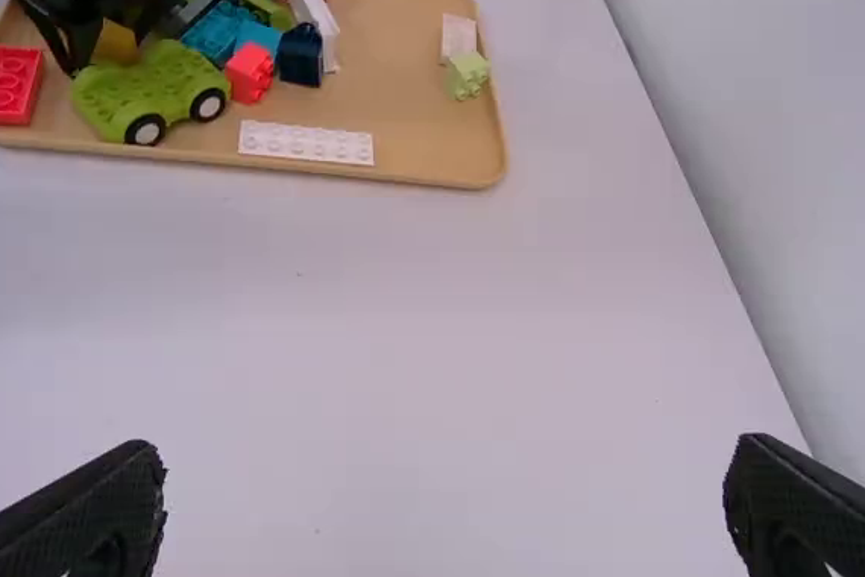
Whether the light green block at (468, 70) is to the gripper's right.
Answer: yes
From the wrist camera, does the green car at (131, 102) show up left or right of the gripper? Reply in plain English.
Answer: From the hand's current position, the green car at (131, 102) is to the left.
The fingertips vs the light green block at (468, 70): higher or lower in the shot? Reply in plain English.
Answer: In the shot, the fingertips appear lower than the light green block at (468, 70).
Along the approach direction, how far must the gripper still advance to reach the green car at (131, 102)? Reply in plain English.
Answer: Moving straight along its axis, the tool tip reaches the level of the green car at (131, 102) after 32.7 cm.
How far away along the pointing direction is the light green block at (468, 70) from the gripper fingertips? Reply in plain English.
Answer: Along where the gripper points, the separation between its tips and the light green block at (468, 70) is 44.6 cm.
